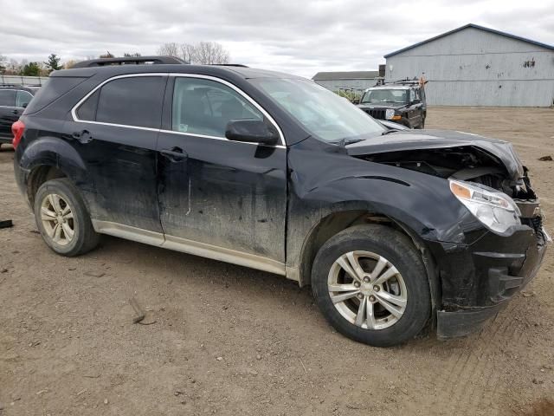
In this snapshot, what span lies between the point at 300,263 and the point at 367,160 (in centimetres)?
89

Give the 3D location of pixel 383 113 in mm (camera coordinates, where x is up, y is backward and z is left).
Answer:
(2724, -12945, -3048)

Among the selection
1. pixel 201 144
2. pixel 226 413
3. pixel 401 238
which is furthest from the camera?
pixel 201 144

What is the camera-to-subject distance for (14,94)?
1166cm

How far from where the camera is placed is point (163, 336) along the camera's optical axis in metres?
3.22

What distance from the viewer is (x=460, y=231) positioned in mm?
2691

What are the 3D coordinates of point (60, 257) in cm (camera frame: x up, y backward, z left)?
(-51, -460, 222)

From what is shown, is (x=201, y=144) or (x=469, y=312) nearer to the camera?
(x=469, y=312)

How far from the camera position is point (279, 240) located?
10.9 feet

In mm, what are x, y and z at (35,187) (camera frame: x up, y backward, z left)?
(214, -4746, 2540)

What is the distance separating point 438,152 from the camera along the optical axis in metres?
3.00

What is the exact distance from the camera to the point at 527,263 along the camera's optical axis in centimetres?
290

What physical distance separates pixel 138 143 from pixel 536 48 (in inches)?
1953

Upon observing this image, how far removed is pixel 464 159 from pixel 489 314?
3.42 feet

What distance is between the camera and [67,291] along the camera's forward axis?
3.88m

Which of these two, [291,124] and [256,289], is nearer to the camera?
[291,124]

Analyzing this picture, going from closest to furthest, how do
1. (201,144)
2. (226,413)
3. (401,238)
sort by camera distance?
1. (226,413)
2. (401,238)
3. (201,144)

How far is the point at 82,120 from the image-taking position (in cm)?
423

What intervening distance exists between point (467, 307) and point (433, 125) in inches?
871

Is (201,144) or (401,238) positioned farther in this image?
(201,144)

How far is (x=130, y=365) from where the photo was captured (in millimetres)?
2879

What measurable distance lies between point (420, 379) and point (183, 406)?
1437mm

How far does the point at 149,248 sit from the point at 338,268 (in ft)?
8.38
